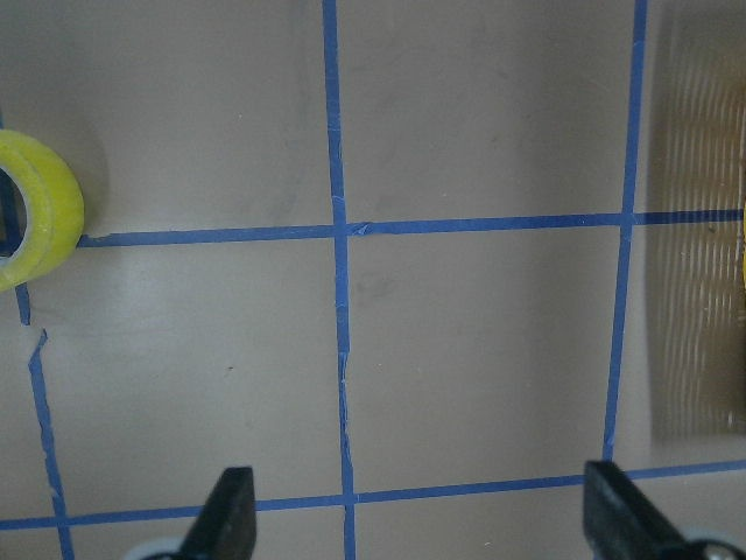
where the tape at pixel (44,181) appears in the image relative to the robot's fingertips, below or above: Above.
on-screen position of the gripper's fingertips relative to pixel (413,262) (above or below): Below.
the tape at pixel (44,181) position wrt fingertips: Left: 0.232 m, up: 0.101 m, forward: 0.211 m.
